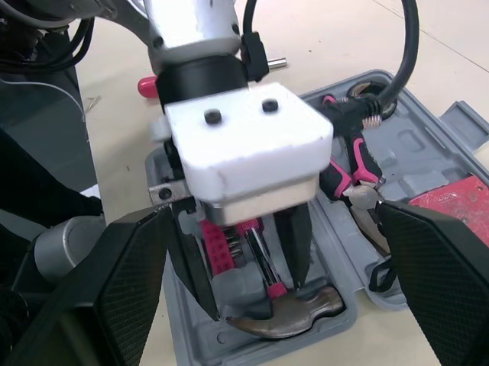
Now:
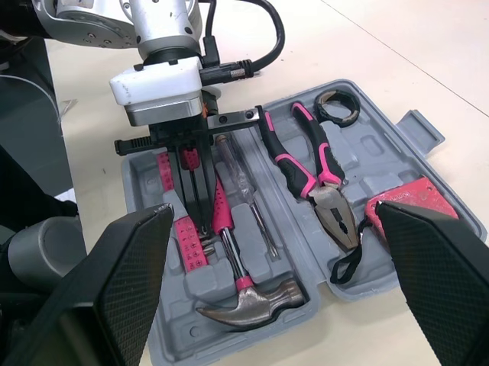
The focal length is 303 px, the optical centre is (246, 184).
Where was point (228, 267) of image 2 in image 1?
[257, 270]
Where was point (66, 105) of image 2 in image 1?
[90, 102]
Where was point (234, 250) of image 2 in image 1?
[264, 252]
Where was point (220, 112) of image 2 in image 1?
hidden
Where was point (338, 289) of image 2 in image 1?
[377, 297]
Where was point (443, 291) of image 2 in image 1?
on the gripper
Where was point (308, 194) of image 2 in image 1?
[342, 193]
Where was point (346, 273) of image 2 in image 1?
[386, 280]
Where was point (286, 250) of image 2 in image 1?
[319, 254]
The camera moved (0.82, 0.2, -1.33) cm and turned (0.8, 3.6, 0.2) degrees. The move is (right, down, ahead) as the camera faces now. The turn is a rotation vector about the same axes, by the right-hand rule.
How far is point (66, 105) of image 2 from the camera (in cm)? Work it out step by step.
Same point in image 1: (90, 102)
Lens distortion: small
Without the rotation = (90, 102) rotated by (-0.8, -3.6, -0.2) degrees = (65, 104)
Disparity in x = 65 - 66 = -1 px, too small to triangulate
Depth ~ 38.6 cm
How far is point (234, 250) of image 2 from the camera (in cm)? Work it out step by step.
Same point in image 1: (264, 252)
Lens distortion: small
Without the rotation = (264, 252) rotated by (-0.8, -3.6, -0.2) degrees = (245, 256)
Disparity in x = 245 - 234 = 11 px
Pixels from centre = 245 - 246 = -1 px
Depth = (focal length * move right - pixels from centre * move ahead) / disparity = (303 * 0.82 - (-1) * (-1.33)) / 11 = (248.46 - 1.33) / 11 = 247.13 / 11 = 22.5 cm
